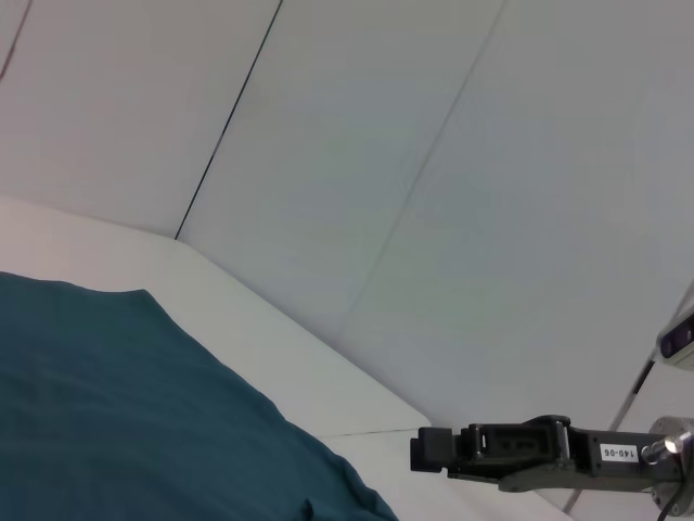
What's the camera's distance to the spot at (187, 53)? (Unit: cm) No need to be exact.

104

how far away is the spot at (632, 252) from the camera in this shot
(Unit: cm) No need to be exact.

79

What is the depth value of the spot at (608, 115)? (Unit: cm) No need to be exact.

82

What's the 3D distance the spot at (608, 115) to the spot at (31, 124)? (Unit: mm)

753

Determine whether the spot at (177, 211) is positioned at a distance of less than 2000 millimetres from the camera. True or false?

True

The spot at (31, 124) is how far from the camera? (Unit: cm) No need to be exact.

91

